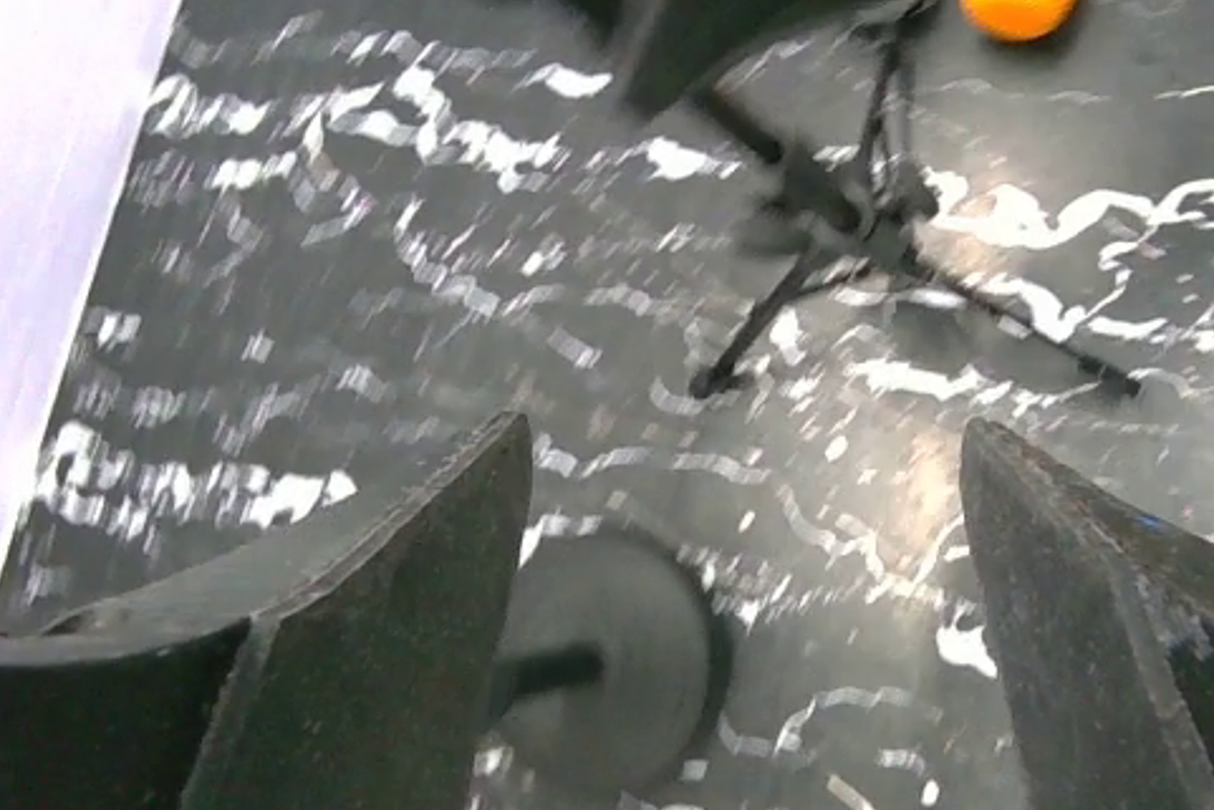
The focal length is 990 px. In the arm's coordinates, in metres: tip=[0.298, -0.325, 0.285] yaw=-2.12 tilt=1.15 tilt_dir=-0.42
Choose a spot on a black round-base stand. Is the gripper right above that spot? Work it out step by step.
Black round-base stand: at (612, 637)
Where the gripper would land: (935, 532)
Error right in the image ≈ -0.133 m
Error up in the image ≈ -0.043 m
Image right, in the arm's axes = (cos(yaw), sin(yaw)) = (cos(-2.12), sin(-2.12)) = (-0.522, -0.853)
Image up, in the arm's axes = (-sin(yaw), cos(yaw)) = (0.853, -0.522)
Move = error right × image right + error up × image up = -0.133 × (-0.522, -0.853) + (-0.043) × (0.853, -0.522) = (0.033, 0.136) m
Goal = tip + move = (0.298, -0.325) + (0.033, 0.136) = (0.331, -0.189) m
Distance to move = √(0.033² + 0.136²) = 0.140 m
Lined up (within 0.02 m)? 0.140 ≥ 0.02, so no
